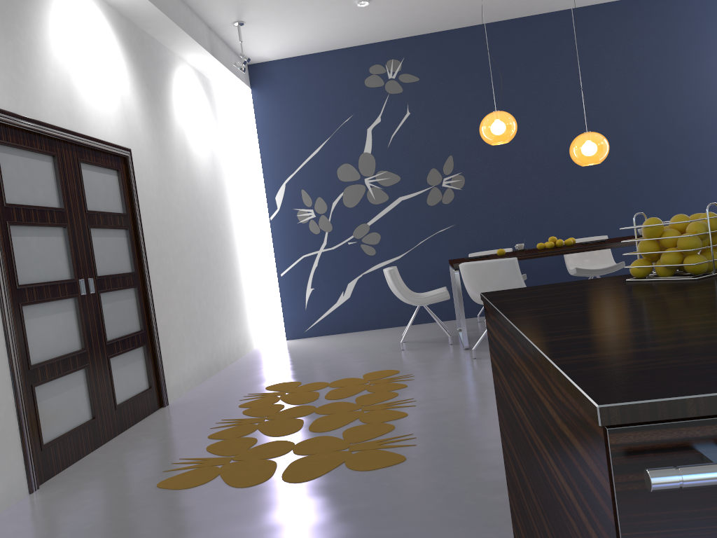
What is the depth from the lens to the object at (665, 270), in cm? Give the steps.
Opposite edges: (655, 264), (674, 274)
Actual span parallel to the image plane ≈ 5.5 cm
Span in the image = √((674 − 655)² + (274 − 264)²) = 21 px
Focal length ≈ 620 px
Depth = focal length × actual span ÷ span in the image = 620 × 5.5 ÷ 21 = 162.4 cm
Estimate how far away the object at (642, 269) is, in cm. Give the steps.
Opposite edges: (629, 268), (653, 267)
Actual span parallel to the image plane ≈ 6.1 cm
Span in the image = √((653 − 629)² + (268 − 267)²) = 24 px
Depth = focal length × actual span ÷ span in the image = 620 × 6.1 ÷ 24 = 157.6 cm
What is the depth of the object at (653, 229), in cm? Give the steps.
Opposite edges: (642, 228), (664, 228)
Actual span parallel to the image plane ≈ 5.6 cm
Span in the image = 664 − 642 = 22 px
Depth = focal length × actual span ÷ span in the image = 620 × 5.6 ÷ 22 = 157.8 cm
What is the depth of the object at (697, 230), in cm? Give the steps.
Opposite edges: (685, 232), (707, 232)
Actual span parallel to the image plane ≈ 5.5 cm
Span in the image = 707 − 685 = 22 px
Depth = focal length × actual span ÷ span in the image = 620 × 5.5 ÷ 22 = 155.0 cm
